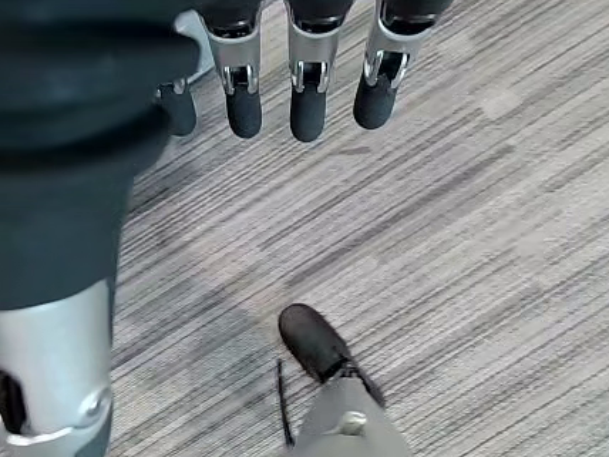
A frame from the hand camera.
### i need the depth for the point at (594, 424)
approximately 59.5 cm

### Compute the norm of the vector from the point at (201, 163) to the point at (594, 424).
approximately 64.4 cm

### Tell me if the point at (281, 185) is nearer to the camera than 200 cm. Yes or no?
yes

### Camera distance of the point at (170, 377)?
approximately 61.5 cm

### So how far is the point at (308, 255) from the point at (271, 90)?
approximately 26.7 cm

